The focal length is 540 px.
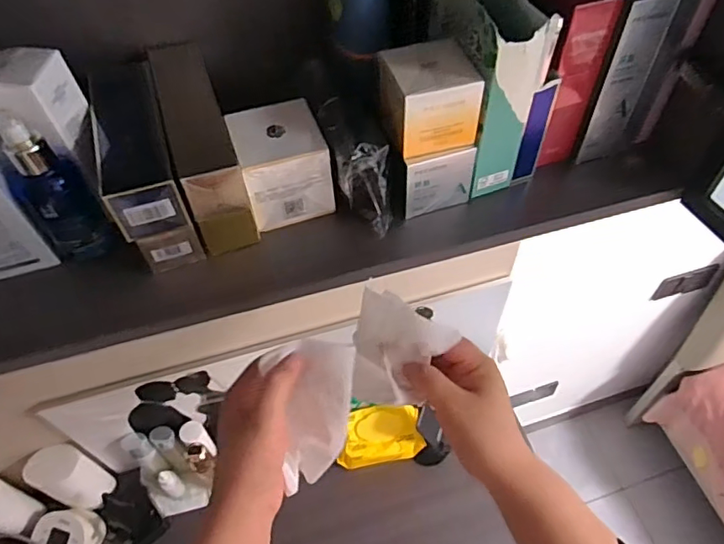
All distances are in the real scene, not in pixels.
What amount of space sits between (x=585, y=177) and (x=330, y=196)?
0.28 metres

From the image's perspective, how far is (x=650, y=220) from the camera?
5.159 feet

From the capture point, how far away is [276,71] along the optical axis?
22.02 inches

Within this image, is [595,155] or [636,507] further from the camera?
[636,507]

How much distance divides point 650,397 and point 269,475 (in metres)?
1.83

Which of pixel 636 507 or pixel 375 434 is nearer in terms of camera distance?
pixel 375 434

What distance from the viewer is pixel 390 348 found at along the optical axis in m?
0.43

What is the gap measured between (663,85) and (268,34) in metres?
0.39

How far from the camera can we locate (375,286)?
1.14 m

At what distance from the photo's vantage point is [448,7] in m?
0.48

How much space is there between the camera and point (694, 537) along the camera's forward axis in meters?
1.75

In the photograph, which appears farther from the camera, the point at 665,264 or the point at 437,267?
the point at 665,264

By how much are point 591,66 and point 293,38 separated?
288mm

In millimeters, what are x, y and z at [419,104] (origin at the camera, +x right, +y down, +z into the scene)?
(47, -134, 440)

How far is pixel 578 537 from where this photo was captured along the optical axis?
38.2 centimetres

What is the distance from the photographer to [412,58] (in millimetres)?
454

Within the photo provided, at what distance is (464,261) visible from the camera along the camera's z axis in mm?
1110

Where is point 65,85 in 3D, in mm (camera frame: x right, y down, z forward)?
(-236, -149, 460)

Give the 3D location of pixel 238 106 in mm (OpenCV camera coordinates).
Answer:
(-123, -168, 571)

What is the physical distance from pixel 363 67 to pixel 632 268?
146.9cm

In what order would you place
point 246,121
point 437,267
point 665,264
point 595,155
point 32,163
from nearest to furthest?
point 32,163 → point 246,121 → point 595,155 → point 437,267 → point 665,264

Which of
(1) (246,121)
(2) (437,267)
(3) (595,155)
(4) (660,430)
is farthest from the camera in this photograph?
(4) (660,430)

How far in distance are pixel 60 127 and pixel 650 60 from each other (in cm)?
51.4
